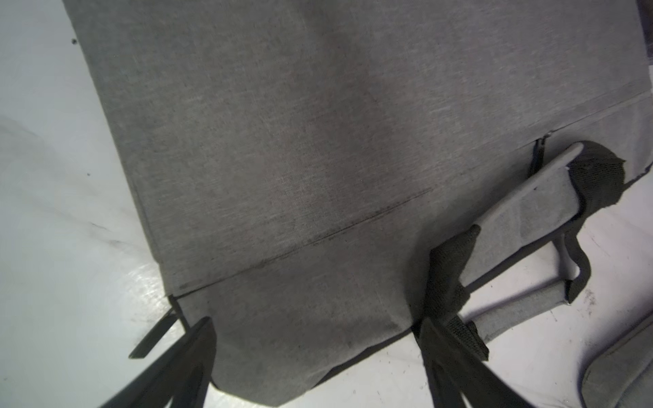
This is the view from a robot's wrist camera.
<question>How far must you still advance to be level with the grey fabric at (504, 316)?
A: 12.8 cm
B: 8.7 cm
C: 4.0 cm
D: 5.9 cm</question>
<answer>D</answer>
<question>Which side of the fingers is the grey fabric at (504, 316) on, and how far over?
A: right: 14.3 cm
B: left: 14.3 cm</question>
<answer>A</answer>
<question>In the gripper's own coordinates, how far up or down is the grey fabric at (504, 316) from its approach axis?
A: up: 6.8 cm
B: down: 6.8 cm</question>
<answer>B</answer>
